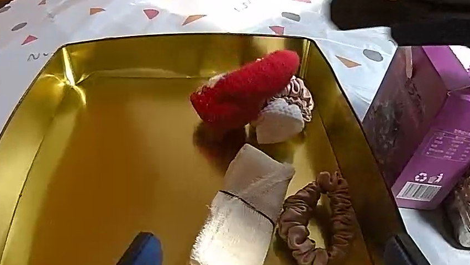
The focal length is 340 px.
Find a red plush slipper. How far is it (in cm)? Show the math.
Location: (230, 99)
Endpoints: (239, 68), (260, 110)
Size in the image = √((260 - 239)² + (110 - 68)²) = 47 px
Real size ≈ 3.9 cm
Depth = focal length · real size / size in the image = 340 · 3.9 / 47 = 28.2 cm
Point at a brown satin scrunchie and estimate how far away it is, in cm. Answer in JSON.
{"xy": [319, 262], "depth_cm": 20.7}
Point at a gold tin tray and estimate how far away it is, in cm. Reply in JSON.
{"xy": [101, 154], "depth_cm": 26.9}
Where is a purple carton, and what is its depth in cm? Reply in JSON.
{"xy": [439, 104], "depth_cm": 20.2}
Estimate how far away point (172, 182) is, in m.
0.258
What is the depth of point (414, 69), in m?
0.241
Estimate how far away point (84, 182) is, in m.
0.246
